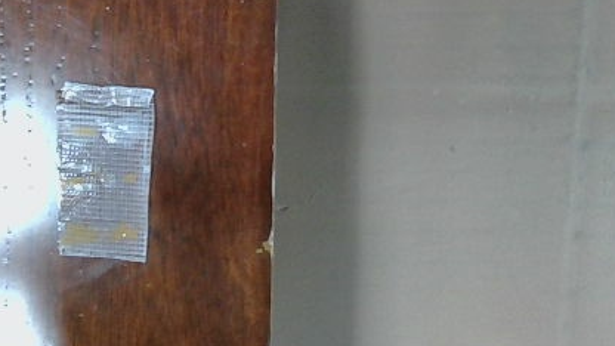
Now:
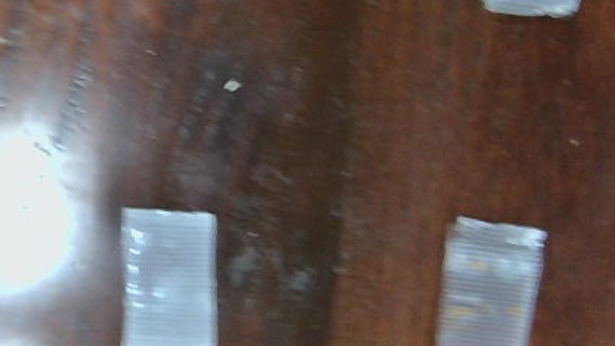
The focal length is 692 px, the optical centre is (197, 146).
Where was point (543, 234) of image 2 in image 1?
[155, 93]
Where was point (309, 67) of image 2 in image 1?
out of view
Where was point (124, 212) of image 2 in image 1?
out of view
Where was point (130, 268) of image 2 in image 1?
out of view
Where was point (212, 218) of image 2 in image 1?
out of view
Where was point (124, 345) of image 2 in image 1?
out of view
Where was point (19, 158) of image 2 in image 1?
out of view
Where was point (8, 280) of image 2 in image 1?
out of view
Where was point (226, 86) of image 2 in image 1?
out of view
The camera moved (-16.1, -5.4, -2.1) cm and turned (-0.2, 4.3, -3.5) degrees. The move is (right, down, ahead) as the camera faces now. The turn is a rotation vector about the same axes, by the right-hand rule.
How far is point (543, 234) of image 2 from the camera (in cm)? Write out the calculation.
In image 1: (155, 93)
Lens distortion: small
With the camera's turn undone = (155, 93) rotated by (0.2, -4.3, 3.5) degrees = (106, 86)
Disparity in x = 106 - 543 = -437 px
Pixels from centre = 106 - 197 = -91 px
Depth = (focal length · move right - pixels from centre · move ahead) / disparity = (692 · (-16.1) - (-91) · (-2.1)) / (-437) = (-11141.2 - 191.1) / (-437) = -11332.3 / (-437) = 25.9 cm
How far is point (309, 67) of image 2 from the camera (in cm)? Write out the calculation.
In image 1: out of view, so can't triangulate
Depth ≈ 25.1 cm
